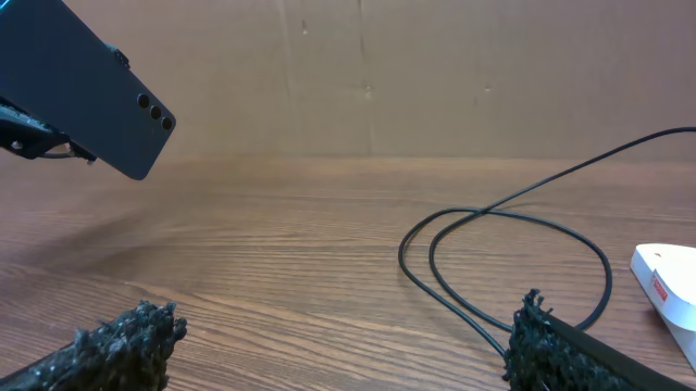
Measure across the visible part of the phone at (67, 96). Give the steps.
Physical size ≈ 7.7 cm
Edges: (47, 128), (102, 43)
Size in the image = √((102 - 47)² + (128 - 43)²) = 101 px
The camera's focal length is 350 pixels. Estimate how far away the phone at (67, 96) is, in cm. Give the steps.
Distance from the camera = focal length × physical size / size in the image = 350 × 7.7 / 101 = 26.7 cm
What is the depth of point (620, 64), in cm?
47.3
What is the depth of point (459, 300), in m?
0.328
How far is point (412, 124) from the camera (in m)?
0.604
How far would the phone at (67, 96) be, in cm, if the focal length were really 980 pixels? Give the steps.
Distance from the camera = focal length × physical size / size in the image = 980 × 7.7 / 101 = 74.7 cm
